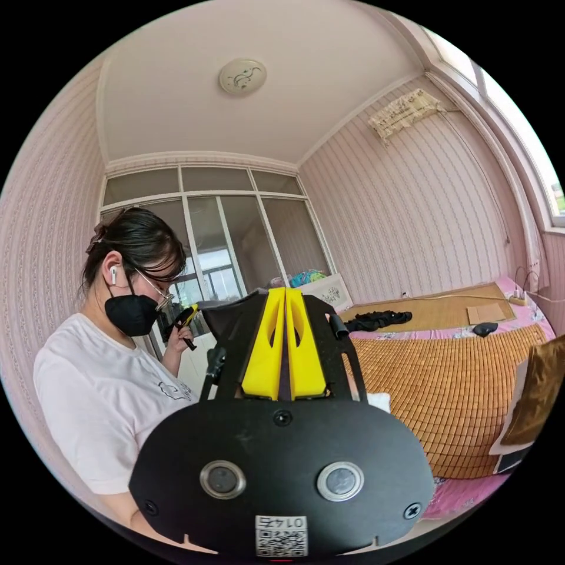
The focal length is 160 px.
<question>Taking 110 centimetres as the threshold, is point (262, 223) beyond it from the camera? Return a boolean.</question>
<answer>true</answer>
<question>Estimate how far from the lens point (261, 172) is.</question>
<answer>209.7 centimetres</answer>
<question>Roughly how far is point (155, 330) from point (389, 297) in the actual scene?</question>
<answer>266.2 centimetres</answer>
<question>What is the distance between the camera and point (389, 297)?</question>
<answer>192.9 centimetres</answer>
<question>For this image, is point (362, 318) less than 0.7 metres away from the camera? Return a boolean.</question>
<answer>false</answer>
